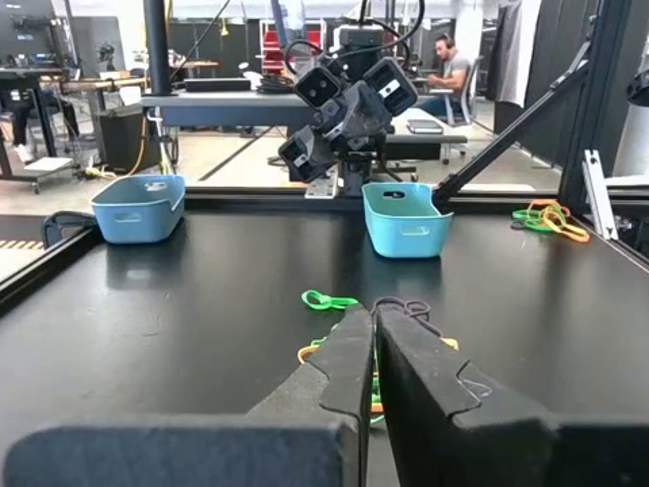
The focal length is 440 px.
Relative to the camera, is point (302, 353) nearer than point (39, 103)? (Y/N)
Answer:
Y
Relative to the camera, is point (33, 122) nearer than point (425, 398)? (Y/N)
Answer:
N
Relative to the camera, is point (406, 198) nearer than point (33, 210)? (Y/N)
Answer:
Y
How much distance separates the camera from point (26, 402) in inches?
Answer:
Somewhere near 12.5in.
